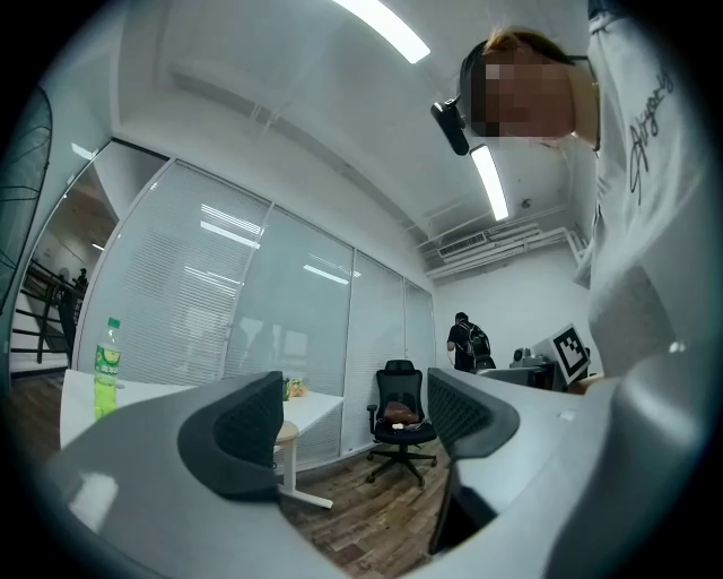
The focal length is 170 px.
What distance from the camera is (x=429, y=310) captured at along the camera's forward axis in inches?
127.78

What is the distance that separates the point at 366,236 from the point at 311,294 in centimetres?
125.1

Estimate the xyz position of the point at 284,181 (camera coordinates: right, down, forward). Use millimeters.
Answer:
(-835, -1172, 1577)

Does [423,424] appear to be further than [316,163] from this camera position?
No

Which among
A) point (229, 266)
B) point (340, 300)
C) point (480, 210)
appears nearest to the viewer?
point (229, 266)

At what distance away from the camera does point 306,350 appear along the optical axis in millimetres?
1383

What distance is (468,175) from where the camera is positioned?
1.97 metres

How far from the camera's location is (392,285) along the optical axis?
2510 millimetres

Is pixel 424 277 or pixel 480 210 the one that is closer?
pixel 480 210

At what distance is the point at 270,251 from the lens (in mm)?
1363

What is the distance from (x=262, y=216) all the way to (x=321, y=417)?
160.9 cm

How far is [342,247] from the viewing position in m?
1.99

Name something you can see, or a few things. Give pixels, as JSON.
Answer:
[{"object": "standing person", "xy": [465, 340]}]

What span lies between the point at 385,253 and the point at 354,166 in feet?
4.37

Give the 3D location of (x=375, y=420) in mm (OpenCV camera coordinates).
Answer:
(140, 1261, 1401)

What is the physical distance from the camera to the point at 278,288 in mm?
1345

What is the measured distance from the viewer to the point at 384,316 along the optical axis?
220.7 centimetres

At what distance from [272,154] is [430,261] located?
357.4 cm
